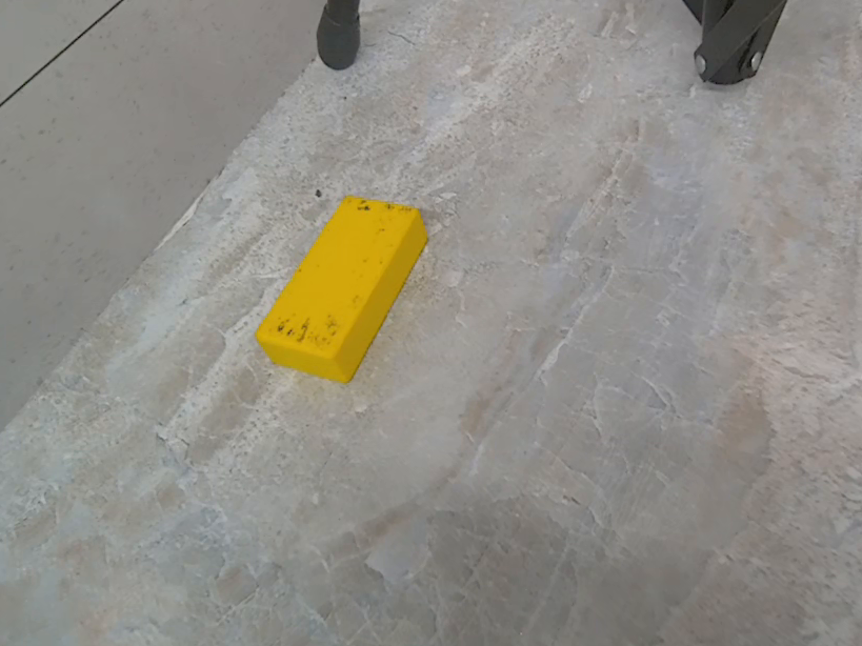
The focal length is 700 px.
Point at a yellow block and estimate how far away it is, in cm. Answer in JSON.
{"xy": [344, 295], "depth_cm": 22.5}
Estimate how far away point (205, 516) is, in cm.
19.9
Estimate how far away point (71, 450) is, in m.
0.22
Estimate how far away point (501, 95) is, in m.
0.30
